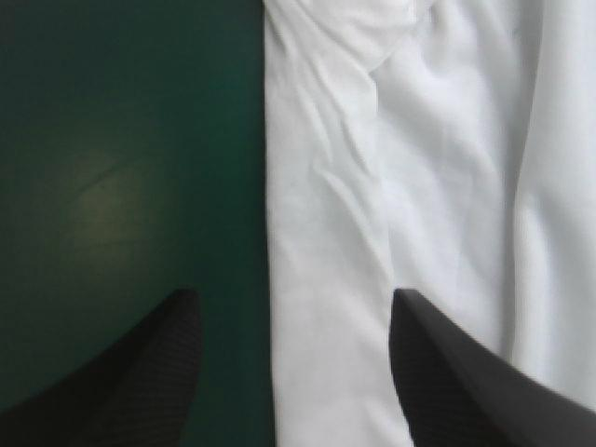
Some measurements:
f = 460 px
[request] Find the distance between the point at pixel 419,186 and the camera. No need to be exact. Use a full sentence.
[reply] The point at pixel 419,186 is at a depth of 183 millimeters.
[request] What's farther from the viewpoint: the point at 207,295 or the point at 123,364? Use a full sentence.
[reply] Checking the point at 207,295 against the point at 123,364, the farther from the camera turns out to be the point at 207,295.
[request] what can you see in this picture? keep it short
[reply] folded fabric, a plain surface, two gripper fingers
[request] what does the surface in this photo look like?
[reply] dark, smooth and slightly shiny
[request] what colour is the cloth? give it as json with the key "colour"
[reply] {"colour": "white"}
